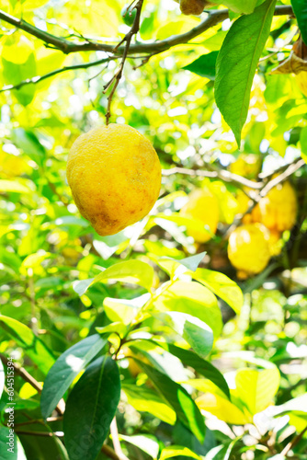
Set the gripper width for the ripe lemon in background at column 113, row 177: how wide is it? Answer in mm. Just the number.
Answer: 74
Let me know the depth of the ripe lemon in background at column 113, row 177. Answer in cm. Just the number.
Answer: 51.6
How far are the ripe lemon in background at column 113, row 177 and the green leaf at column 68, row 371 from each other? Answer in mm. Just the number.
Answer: 169
